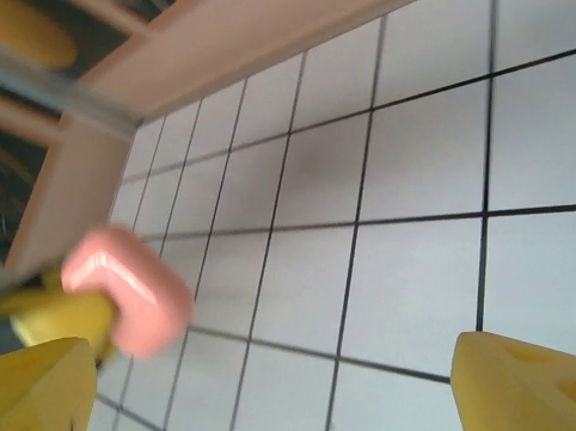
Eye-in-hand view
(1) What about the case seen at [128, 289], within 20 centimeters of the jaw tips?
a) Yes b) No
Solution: a
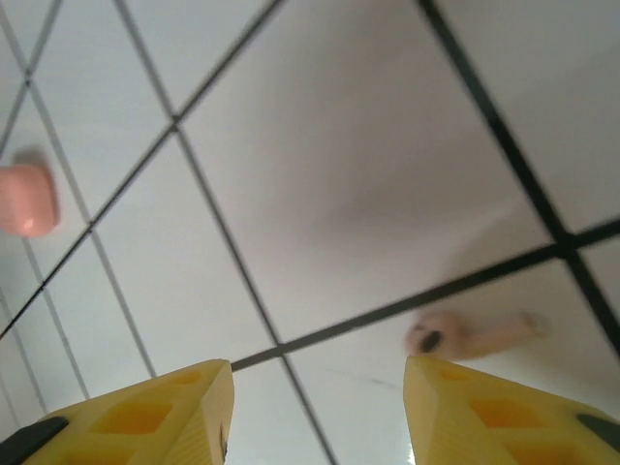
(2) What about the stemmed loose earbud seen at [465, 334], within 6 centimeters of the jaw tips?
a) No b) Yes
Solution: b
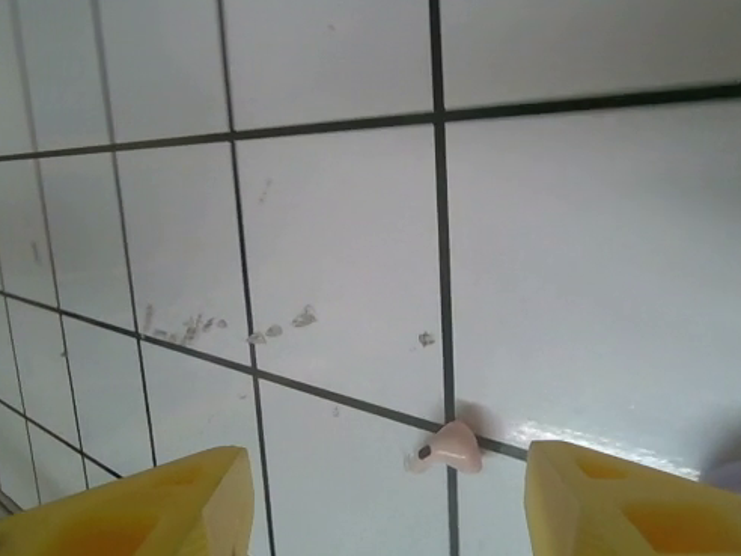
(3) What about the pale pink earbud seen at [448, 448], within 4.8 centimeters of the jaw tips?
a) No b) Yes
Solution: a
